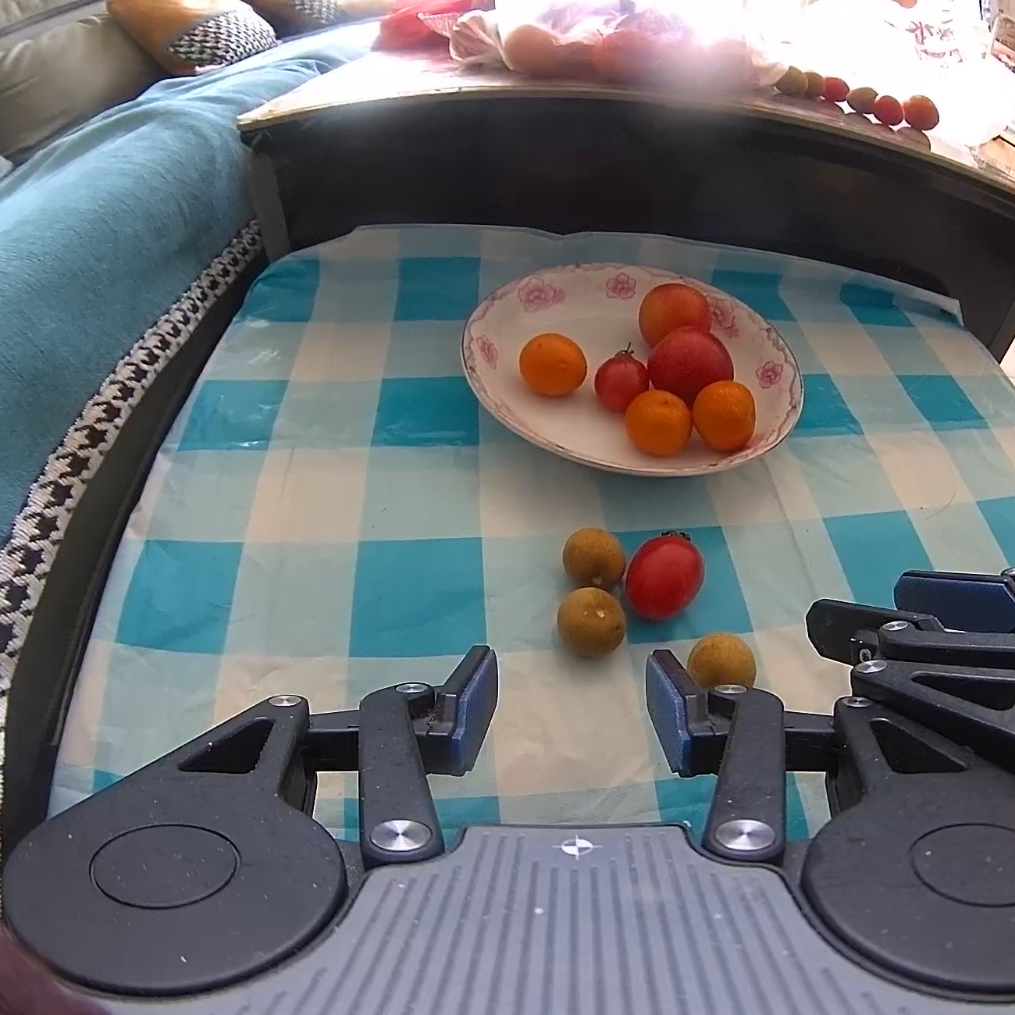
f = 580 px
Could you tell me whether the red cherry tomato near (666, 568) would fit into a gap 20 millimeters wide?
No.
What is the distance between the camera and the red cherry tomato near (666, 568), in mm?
The red cherry tomato near (666, 568) sits about 230 millimeters away.
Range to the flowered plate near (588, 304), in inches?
Its depth is about 13.9 inches.
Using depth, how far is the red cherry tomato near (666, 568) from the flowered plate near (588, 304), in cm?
20.3 centimeters or so.
